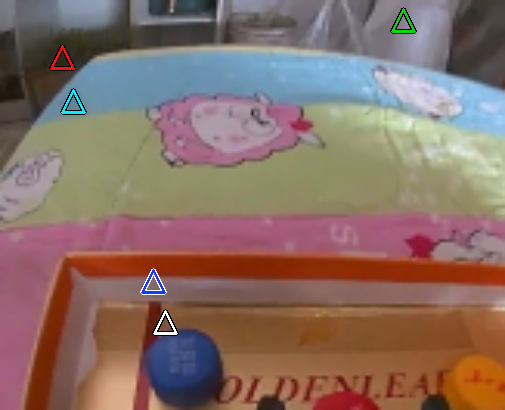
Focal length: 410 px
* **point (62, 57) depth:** 60.8 inches
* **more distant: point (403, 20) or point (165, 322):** Point (403, 20)
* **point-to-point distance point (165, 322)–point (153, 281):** 0.7 inches
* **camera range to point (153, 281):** 6.7 inches
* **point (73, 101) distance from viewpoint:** 13.4 inches
